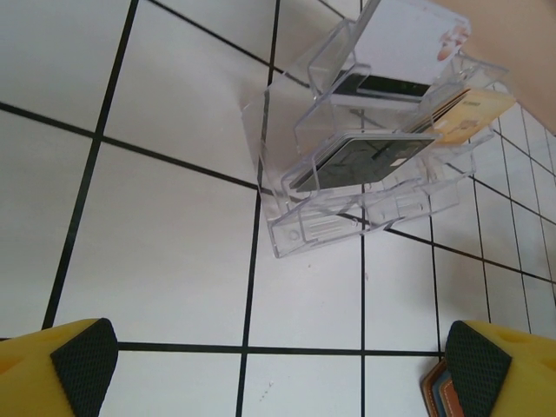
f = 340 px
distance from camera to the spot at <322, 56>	17.9 centimeters
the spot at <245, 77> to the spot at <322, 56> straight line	7.9 centimeters
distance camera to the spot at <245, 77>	24.2 centimeters
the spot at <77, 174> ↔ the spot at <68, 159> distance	0.8 centimeters
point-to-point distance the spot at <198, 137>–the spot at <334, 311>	15.0 centimeters
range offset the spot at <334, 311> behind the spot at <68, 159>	7.7 centimeters
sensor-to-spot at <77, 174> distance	16.7 centimeters
